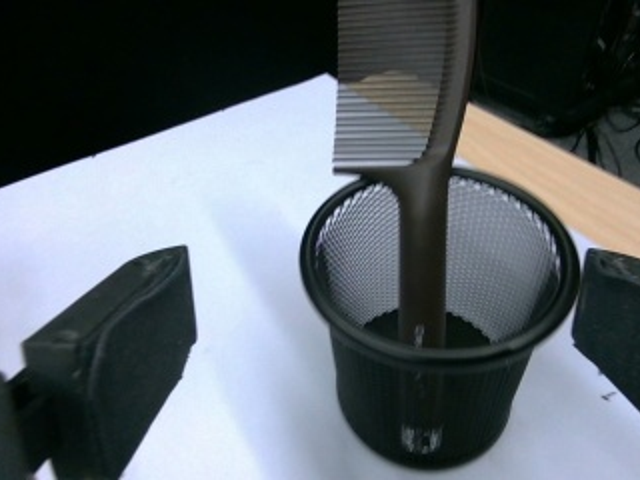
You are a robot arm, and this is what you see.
- Which one is closer to the lens, the cup located at x=471, y=395 or the spot at pixel x=599, y=385, in this image? Answer in a sentence.
- Of the cup located at x=471, y=395 and the spot at pixel x=599, y=385, the shallower in depth is the cup located at x=471, y=395.
- Which one is closer to the lens, the comb located at x=425, y=151 or the spot at pixel x=111, y=61, in this image? Answer in a sentence.
- Of the comb located at x=425, y=151 and the spot at pixel x=111, y=61, the shallower in depth is the comb located at x=425, y=151.
- Which one is closer to the lens, the spot at pixel x=349, y=235 or the spot at pixel x=311, y=139, in this image? Answer in a sentence.
- Of the spot at pixel x=349, y=235 and the spot at pixel x=311, y=139, the shallower in depth is the spot at pixel x=349, y=235.
- Which one is closer to the lens, the spot at pixel x=331, y=393 or the spot at pixel x=493, y=71, in this image? Answer in a sentence.
- Of the spot at pixel x=331, y=393 and the spot at pixel x=493, y=71, the shallower in depth is the spot at pixel x=331, y=393.
- Estimate the camera's range to the spot at pixel x=391, y=407. Answer in cm. Answer in a sentence.
- From the viewpoint of this photo, the spot at pixel x=391, y=407 is 15.0 centimeters away.
- Please compute the straight-line distance between the cup located at x=471, y=395 and the spot at pixel x=391, y=407. Answer in cm. Answer in a sentence.
- In the real scene, the cup located at x=471, y=395 and the spot at pixel x=391, y=407 are separated by 2.9 centimeters, point to point.
